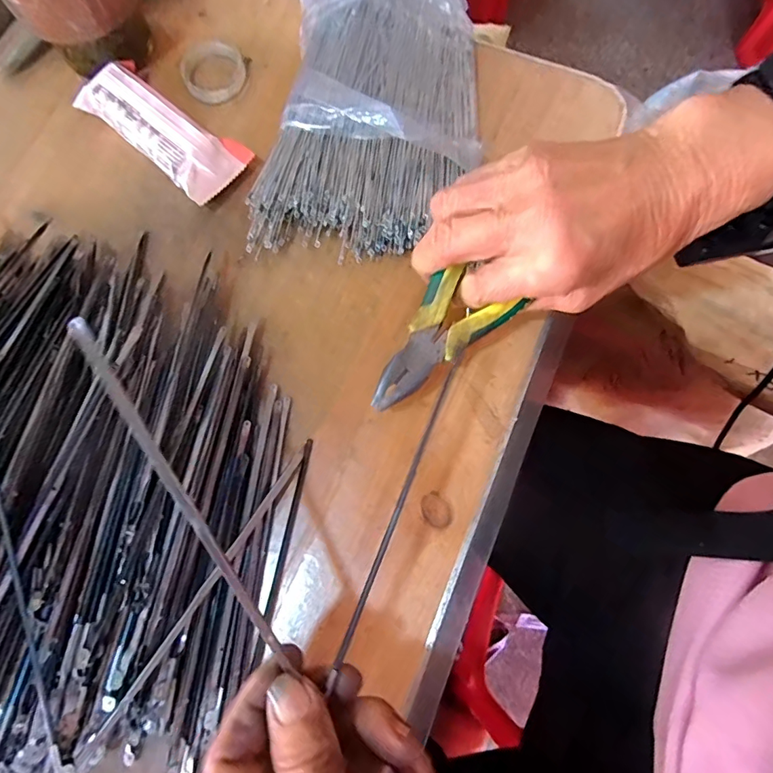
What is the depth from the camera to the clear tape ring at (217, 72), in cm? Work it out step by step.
Opposite edges: (180, 72), (247, 72)
Physical size across the view ≈ 5.0 cm
Size in pixels = 247 - 180 = 67 px
Focal length ≈ 470 px
Distance from the camera = focal length · physical size / size in pixels = 470 · 5.0 / 67 = 35.1 cm
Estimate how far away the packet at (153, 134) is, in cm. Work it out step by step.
Opposite edges: (90, 78), (231, 183)
Physical size across the view ≈ 12.2 cm
Size in pixels = √((231 - 90)² + (183 - 78)²) = 176 px
Distance from the camera = focal length · physical size / size in pixels = 470 · 12.2 / 176 = 32.6 cm
